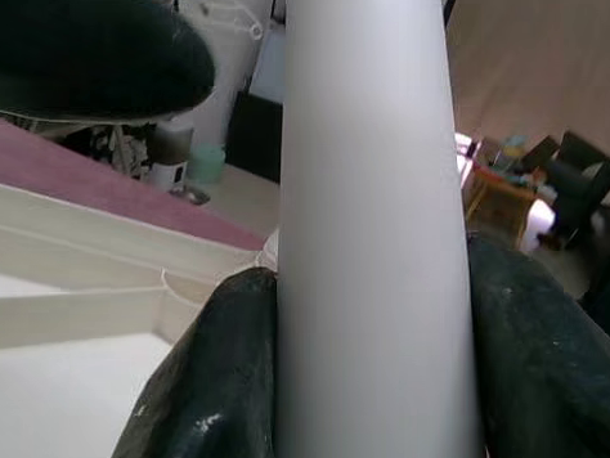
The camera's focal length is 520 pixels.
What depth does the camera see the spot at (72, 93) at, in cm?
8.5 cm
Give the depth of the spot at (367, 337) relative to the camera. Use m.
0.071 m
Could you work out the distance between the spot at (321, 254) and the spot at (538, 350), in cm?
3.2 cm
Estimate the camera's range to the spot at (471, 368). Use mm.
73 mm
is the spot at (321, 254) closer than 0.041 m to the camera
No
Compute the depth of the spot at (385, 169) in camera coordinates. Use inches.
3.1 in
